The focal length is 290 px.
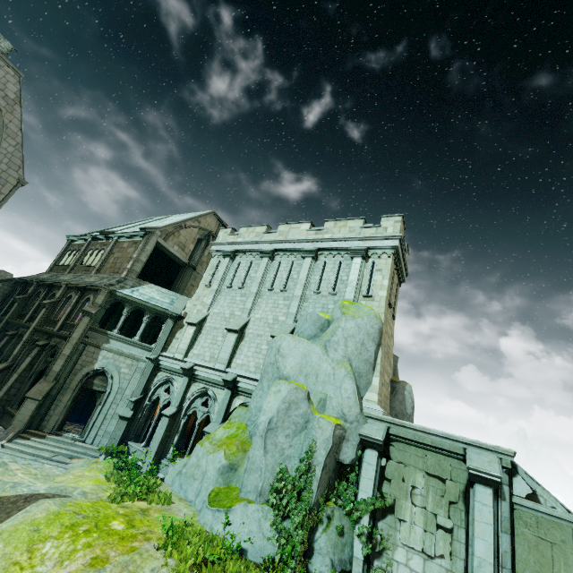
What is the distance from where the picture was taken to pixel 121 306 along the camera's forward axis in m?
22.8

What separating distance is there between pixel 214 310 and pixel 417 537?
14922 millimetres

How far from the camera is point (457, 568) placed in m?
8.71

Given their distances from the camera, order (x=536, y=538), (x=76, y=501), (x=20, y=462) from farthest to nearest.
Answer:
(x=20, y=462)
(x=76, y=501)
(x=536, y=538)

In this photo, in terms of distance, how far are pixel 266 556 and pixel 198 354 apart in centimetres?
1071

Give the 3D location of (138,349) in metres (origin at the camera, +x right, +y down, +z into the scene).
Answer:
(-9.68, 4.12, 18.72)

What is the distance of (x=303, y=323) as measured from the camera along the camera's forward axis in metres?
14.5

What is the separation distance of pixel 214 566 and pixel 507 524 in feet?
28.6

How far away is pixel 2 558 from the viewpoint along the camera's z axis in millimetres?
6832

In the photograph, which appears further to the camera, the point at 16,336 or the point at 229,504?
the point at 16,336

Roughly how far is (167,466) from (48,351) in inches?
427

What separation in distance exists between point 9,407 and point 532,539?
24821mm

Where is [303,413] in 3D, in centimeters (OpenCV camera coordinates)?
(66, 479, 1083)

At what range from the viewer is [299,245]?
18.6 m

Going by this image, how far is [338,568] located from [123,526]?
22.2 ft

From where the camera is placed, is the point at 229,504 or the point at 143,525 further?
the point at 229,504

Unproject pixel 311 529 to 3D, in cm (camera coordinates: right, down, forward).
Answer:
(81, 795, 938)

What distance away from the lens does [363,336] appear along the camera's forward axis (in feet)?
42.9

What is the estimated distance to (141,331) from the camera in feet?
63.1

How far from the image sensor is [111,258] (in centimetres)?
2339

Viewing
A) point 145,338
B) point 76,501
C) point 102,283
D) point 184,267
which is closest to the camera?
point 76,501

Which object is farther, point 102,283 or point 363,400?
point 102,283

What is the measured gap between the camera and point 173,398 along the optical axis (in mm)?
17062
